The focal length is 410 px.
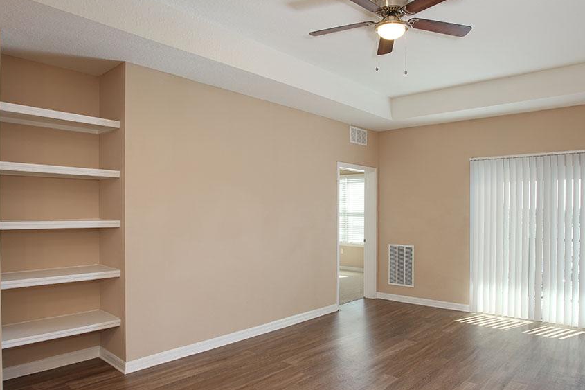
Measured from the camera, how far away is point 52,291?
375 centimetres

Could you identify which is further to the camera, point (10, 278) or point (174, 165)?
point (174, 165)

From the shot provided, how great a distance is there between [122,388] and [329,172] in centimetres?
359

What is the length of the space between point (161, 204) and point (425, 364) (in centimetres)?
286

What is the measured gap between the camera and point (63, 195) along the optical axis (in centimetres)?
383

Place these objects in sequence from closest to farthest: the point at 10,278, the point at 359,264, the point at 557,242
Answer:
1. the point at 10,278
2. the point at 557,242
3. the point at 359,264

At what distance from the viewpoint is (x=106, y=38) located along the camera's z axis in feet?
10.6

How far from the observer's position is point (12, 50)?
3.46 meters

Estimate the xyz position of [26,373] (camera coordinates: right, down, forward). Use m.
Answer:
(-2.27, 1.53, 3.57)

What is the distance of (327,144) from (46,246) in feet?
11.5

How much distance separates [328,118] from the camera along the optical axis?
18.8ft

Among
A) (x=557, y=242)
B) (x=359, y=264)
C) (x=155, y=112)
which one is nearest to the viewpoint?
(x=155, y=112)

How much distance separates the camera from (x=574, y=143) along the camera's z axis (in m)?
4.84

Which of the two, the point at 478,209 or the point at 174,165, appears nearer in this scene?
the point at 174,165

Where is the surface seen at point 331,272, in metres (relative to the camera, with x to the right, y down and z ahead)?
(0.56, 1.10, 5.73)

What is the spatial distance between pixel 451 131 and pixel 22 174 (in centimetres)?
514

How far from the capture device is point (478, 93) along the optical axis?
5027mm

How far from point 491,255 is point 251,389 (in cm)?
384

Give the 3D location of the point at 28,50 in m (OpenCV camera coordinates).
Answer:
(-2.09, -1.14, 3.46)

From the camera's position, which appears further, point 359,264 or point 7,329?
point 359,264

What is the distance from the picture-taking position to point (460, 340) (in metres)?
4.34

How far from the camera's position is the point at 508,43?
382cm

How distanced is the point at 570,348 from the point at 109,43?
16.8ft
